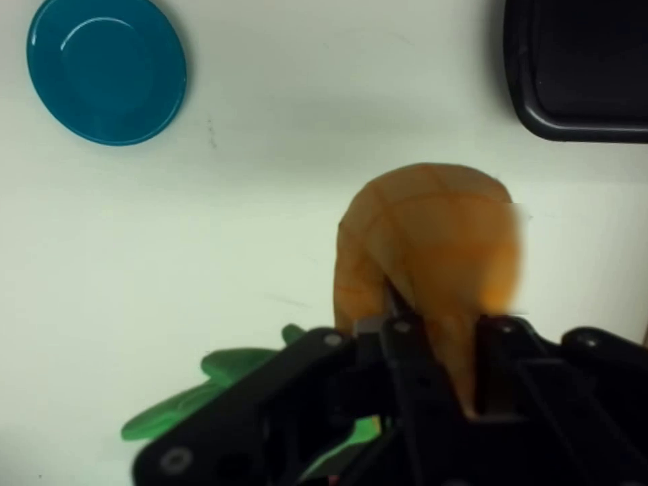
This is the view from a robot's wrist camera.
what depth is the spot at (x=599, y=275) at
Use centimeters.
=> 37.6 cm
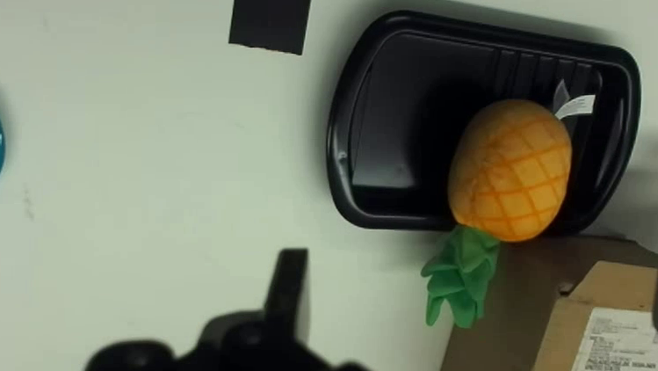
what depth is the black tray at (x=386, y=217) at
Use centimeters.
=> 47.2 cm
